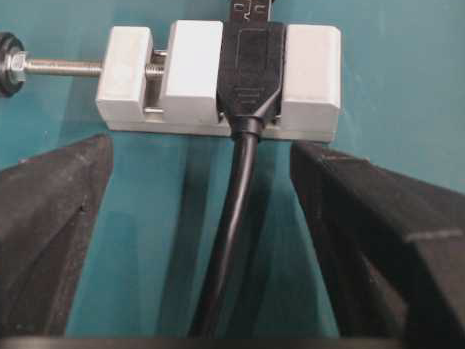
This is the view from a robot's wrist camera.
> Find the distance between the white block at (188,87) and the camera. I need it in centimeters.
Roughly 16.9 cm from the viewpoint.
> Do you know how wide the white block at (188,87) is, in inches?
0.6 in or so.
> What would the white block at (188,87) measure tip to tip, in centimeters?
It measures roughly 2.9 cm.
